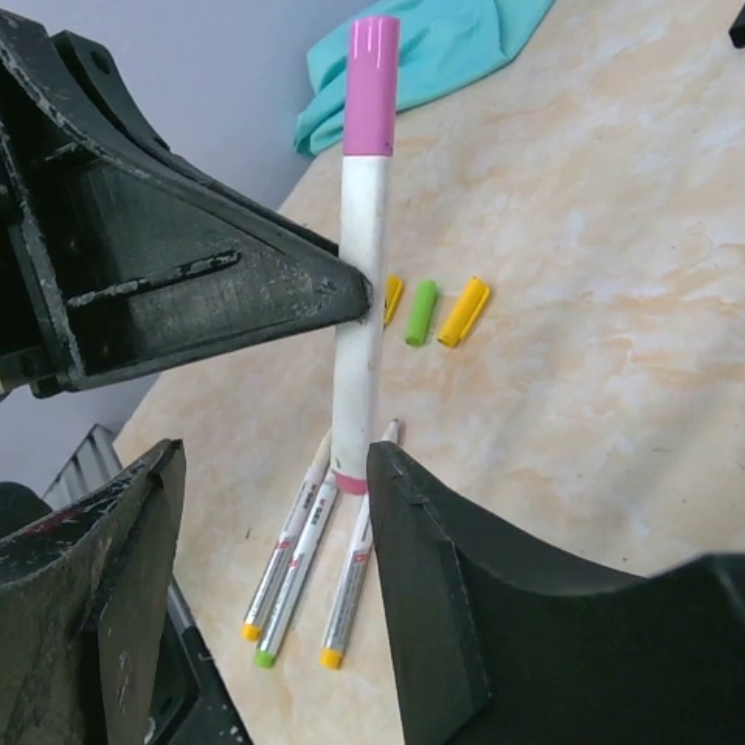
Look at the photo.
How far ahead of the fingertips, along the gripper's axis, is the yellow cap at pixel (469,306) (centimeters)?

Roughly 16.3cm.

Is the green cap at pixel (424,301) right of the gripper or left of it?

Right.

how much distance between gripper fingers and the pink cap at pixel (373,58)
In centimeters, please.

Roughly 9.5cm.

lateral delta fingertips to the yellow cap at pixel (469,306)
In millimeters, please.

Right by 102mm.

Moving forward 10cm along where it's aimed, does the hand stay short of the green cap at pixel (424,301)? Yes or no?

Yes.

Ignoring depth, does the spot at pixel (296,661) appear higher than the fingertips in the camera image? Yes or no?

No.

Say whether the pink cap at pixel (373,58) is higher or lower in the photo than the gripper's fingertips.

Higher.

